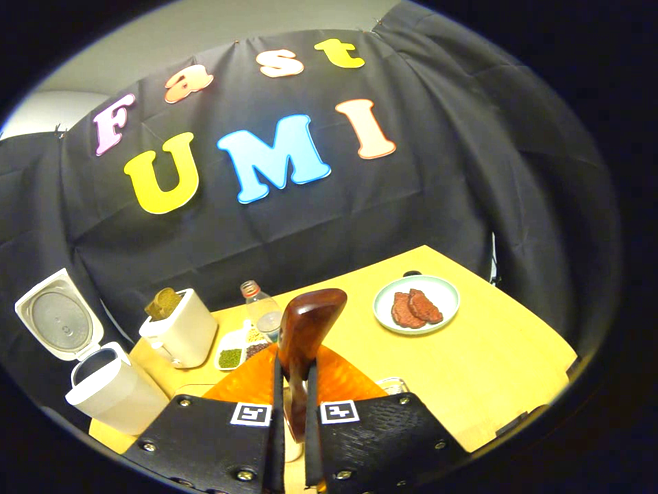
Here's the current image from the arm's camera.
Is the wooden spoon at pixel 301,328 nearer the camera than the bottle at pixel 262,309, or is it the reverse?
The wooden spoon
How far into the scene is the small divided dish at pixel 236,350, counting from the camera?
44.8 centimetres
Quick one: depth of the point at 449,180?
74.7 centimetres
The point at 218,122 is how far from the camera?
60.8 centimetres
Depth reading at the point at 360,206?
77.2 centimetres
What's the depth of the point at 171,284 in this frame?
72.4 centimetres
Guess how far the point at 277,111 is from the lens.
63.7 centimetres
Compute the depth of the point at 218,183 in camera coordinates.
67.3 centimetres
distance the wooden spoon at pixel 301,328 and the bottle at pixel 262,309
30.0 centimetres
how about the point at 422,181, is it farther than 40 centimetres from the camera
Yes
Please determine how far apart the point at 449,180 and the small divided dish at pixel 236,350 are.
96.7 centimetres
